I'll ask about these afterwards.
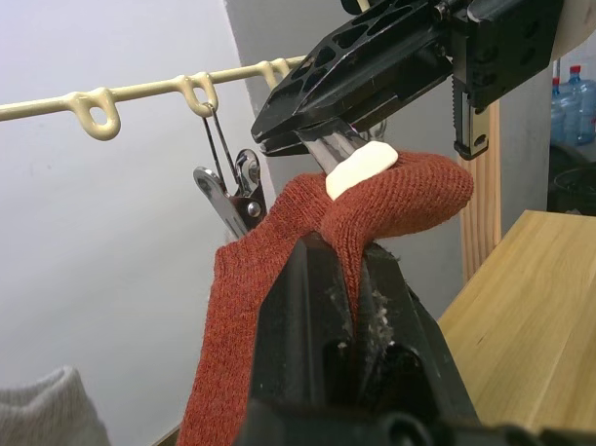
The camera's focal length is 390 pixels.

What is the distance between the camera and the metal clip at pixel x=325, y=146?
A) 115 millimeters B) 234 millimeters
A
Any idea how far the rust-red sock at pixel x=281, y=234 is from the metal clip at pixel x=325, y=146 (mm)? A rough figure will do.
29 millimeters
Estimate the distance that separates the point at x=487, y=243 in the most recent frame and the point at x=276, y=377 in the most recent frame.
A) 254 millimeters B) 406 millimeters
B
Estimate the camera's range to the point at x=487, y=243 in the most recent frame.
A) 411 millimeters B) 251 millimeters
A
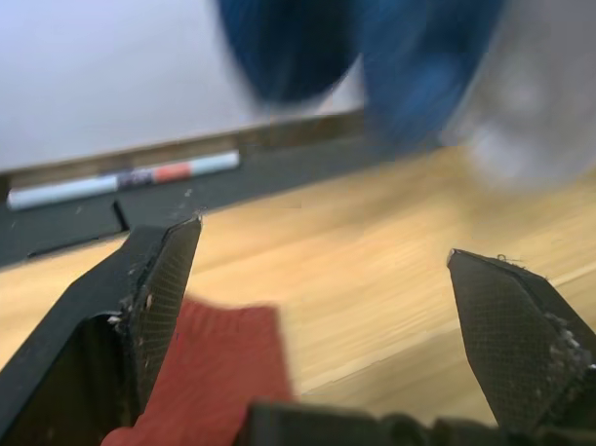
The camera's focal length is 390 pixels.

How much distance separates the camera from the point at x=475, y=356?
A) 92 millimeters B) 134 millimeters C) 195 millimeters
A
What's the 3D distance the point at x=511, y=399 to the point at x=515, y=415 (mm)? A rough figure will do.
3 millimeters
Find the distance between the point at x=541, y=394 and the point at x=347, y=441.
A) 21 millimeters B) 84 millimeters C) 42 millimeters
C
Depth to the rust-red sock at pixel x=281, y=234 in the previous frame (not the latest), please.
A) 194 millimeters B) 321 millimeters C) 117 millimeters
C
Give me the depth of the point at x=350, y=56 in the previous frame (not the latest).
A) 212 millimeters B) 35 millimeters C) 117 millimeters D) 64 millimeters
C
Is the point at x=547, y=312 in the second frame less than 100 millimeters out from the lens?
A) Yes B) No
A
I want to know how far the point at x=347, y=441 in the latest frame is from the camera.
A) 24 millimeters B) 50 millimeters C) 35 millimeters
B
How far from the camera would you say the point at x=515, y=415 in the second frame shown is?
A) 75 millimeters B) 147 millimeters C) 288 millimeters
A
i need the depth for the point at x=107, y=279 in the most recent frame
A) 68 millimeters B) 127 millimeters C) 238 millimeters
A
